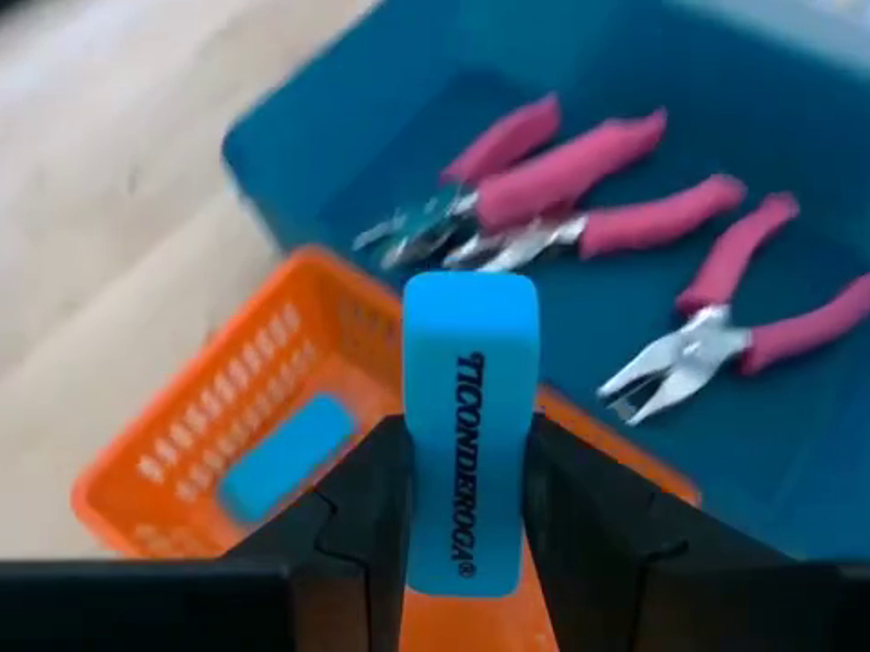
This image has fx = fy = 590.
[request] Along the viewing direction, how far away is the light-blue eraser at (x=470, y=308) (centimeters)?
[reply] About 8.7cm.
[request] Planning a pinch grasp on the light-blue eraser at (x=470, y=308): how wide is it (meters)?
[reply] 0.018m or so.
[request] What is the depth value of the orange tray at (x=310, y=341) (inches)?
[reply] That's 9.3in.
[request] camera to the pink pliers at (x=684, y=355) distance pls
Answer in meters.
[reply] I'd say 0.239m.
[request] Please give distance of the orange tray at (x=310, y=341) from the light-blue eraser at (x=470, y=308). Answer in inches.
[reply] I'd say 6.2in.
